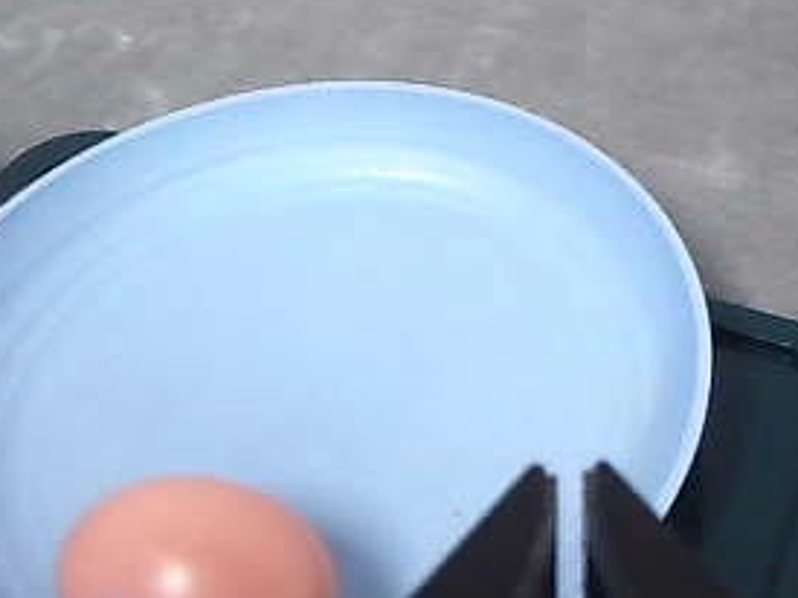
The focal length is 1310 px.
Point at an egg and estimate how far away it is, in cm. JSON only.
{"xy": [195, 584], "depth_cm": 25.5}
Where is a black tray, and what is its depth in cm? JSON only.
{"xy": [767, 509], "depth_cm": 31.1}
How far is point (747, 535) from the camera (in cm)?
30.6
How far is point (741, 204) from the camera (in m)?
0.40
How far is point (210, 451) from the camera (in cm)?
32.3
